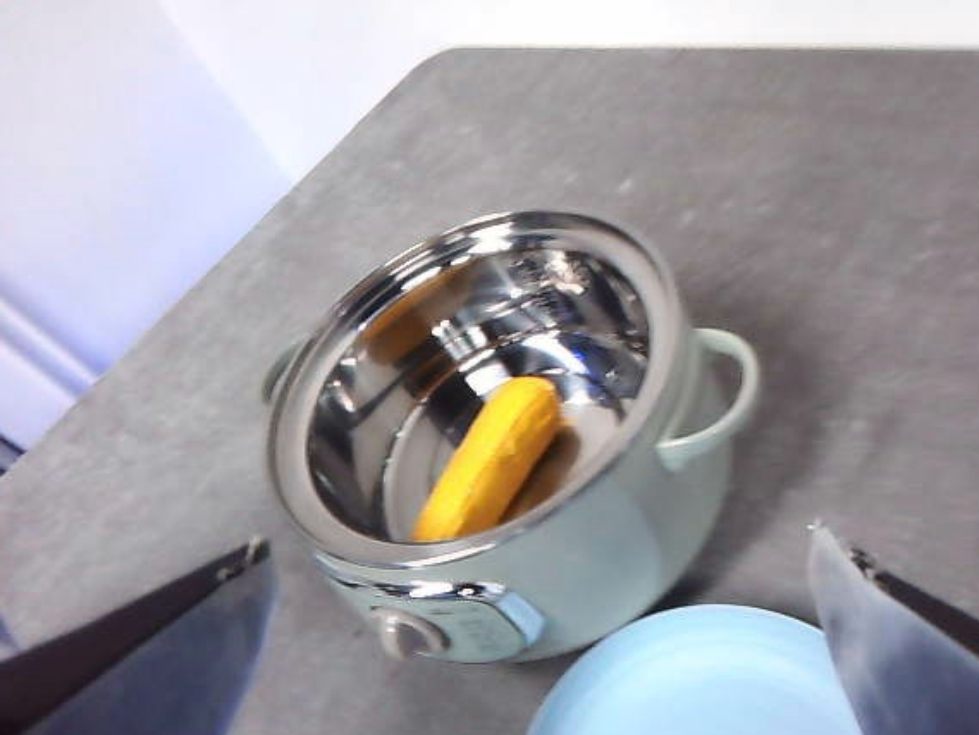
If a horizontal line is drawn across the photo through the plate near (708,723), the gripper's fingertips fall above it.
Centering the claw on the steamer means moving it 0.3 cm right and 12.5 cm down.
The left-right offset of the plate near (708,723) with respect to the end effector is 7.8 cm right.
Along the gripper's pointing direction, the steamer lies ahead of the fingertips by 19.1 cm.
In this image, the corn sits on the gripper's left.
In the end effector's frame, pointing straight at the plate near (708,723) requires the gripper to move down.
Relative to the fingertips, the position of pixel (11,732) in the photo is lower.
